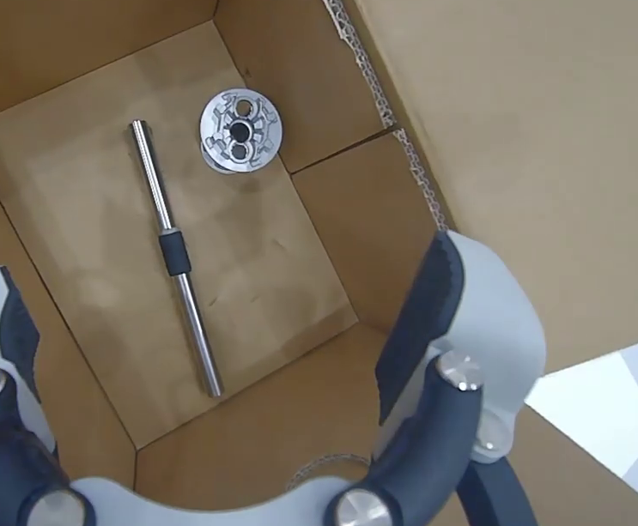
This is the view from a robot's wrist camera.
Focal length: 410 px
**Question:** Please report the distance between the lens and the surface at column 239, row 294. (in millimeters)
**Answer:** 344 mm

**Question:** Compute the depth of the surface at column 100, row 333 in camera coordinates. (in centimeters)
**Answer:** 30.6 cm

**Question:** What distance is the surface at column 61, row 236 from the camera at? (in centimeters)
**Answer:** 28.9 cm

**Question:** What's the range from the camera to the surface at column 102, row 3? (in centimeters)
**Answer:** 21.3 cm

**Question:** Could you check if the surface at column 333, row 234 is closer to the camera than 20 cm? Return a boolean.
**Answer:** false

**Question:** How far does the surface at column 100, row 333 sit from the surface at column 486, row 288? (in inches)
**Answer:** 11.9 in

